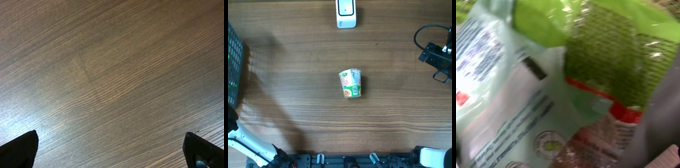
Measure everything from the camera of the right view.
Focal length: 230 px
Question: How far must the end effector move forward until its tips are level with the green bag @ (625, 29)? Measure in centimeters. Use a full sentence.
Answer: The forward offset of the green bag @ (625, 29) from the gripper's fingertips along the approach axis is 2.8 cm.

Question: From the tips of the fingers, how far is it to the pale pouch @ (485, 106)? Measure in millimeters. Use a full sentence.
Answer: Measured from the fingertips, the pale pouch @ (485, 106) is 37 mm away.

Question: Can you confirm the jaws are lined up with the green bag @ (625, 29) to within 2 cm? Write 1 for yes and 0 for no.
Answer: 0

